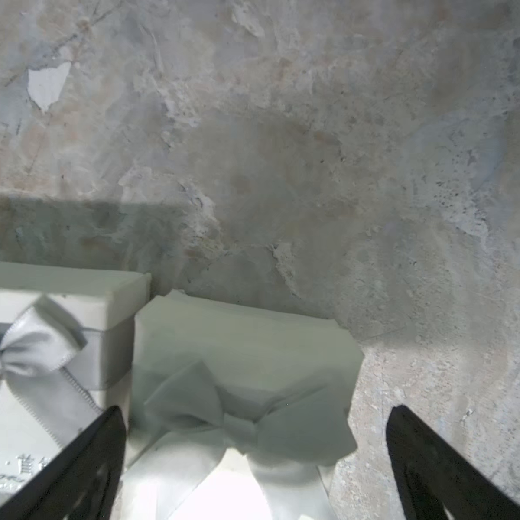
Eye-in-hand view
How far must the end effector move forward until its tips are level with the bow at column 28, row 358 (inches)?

0.4 inches

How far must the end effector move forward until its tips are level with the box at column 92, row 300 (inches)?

0.7 inches

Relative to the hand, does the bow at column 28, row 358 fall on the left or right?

Left

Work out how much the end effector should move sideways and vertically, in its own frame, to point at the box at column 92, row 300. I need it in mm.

53 millimeters left, 33 millimeters up

